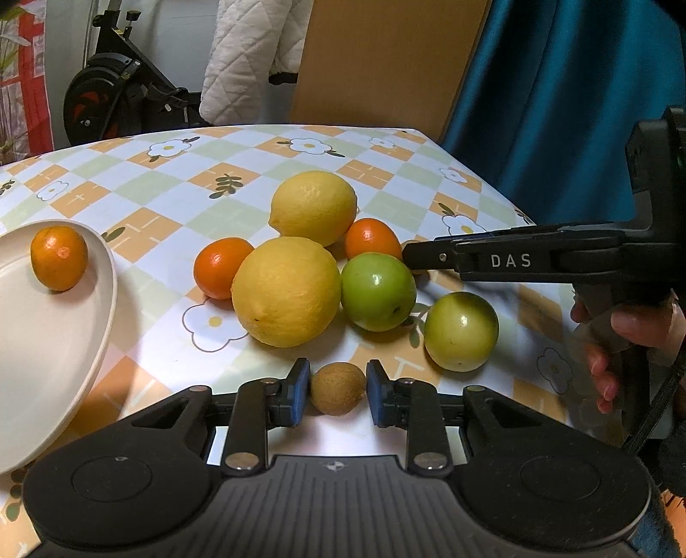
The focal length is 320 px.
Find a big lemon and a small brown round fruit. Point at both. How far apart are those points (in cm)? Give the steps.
Big lemon: at (287, 285), depth: about 15.0 cm
Small brown round fruit: at (339, 384), depth: about 13.6 cm
Difference in the image plane: about 5.0 cm
Depth difference = 15.0 - 13.6 = 1.4 cm
Distance = sqrt(difference in the image plane^2 + depth difference^2) = sqrt(5.0^2 + 1.4^2) = 5.2 cm
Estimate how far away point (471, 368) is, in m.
0.174
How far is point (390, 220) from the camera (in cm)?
29.3
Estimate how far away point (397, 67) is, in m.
0.489
